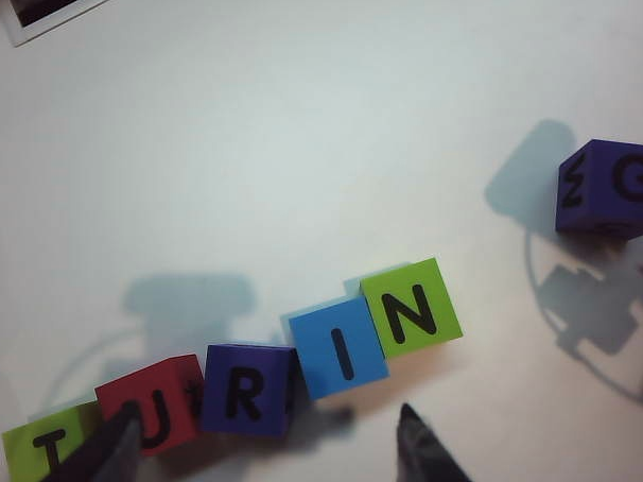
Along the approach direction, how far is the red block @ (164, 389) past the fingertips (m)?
About 0.131 m
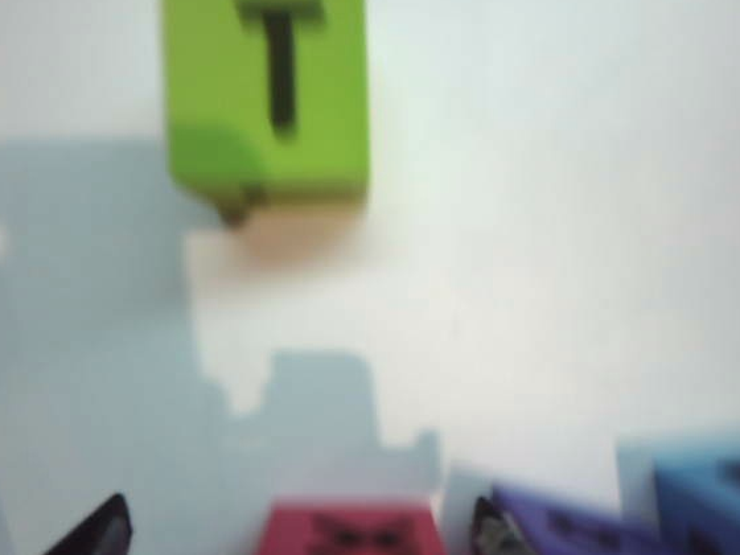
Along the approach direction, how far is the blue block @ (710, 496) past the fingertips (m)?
About 0.052 m
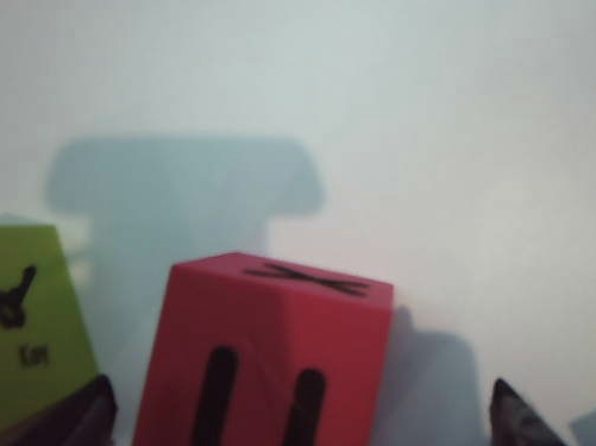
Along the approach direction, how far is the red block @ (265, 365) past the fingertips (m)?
About 0.013 m
